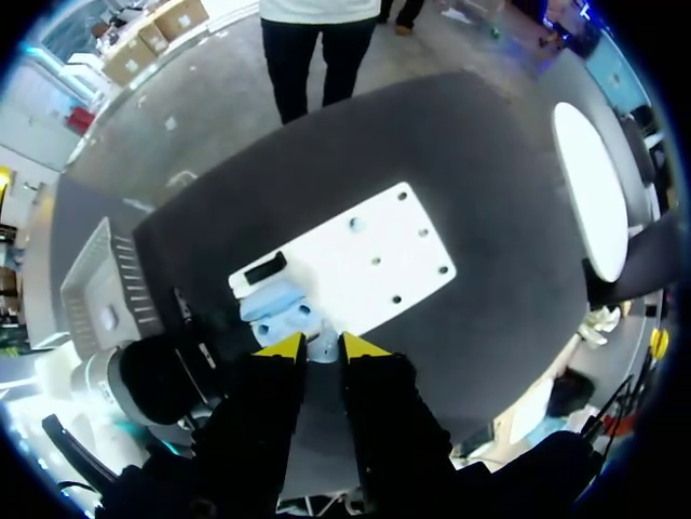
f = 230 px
[request] If I'm looking through this camera, how far away is the spot at pixel x=421, y=382?
[reply] ~288 mm
[request] Quick check: how far is the spot at pixel x=513, y=319 from the spot at pixel x=195, y=300?
[reply] ~525 mm
[request] Tell me how far into the scene the spot at pixel x=397, y=117 sits, measured from the camera.
[reply] ~329 mm
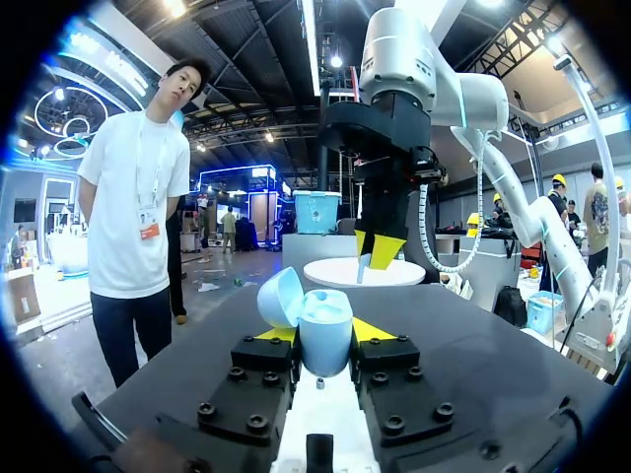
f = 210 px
[request] If I'm looking through this camera, how far away is the spot at pixel x=216, y=168?
[reply] ~5945 mm
[request] Quick check: how far is the spot at pixel x=229, y=365 from the spot at pixel x=426, y=347?
[reply] ~311 mm
[request] Tell me how far into the scene the spot at pixel x=274, y=298 sits, measured from the camera.
[reply] ~92 mm
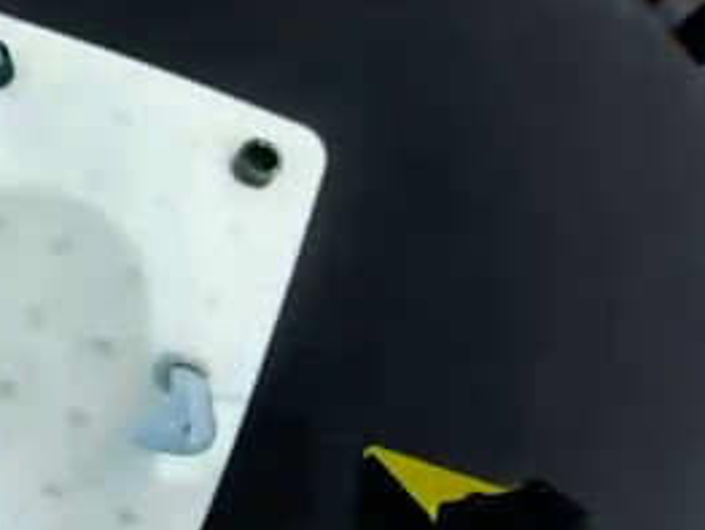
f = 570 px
[request] If I'm looking through this camera, how far away is the spot at pixel x=544, y=321?
[reply] ~195 mm
[request] Quick check: how far is the spot at pixel x=644, y=509 from the spot at pixel x=162, y=111?
[reply] ~239 mm
[request] Tell me how far into the scene the spot at pixel x=141, y=165 sits, measured from the camera.
[reply] ~142 mm
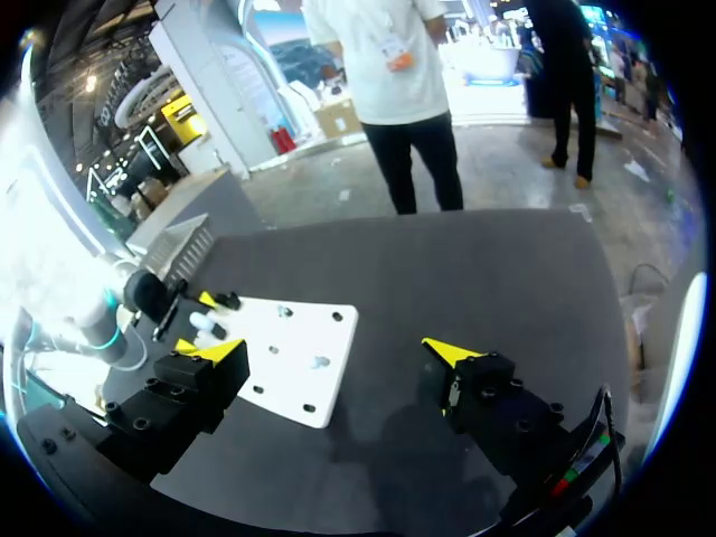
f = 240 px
[request] If I'm looking through this camera, how far away is the spot at pixel x=496, y=103?
[reply] ~2029 mm
[request] Quick check: how far is the spot at pixel x=231, y=200 from the spot at pixel x=496, y=103?
[reply] ~3159 mm
[request] Tell me how far into the scene the spot at pixel x=231, y=200 sits, measured from the camera.
[reply] ~1265 mm
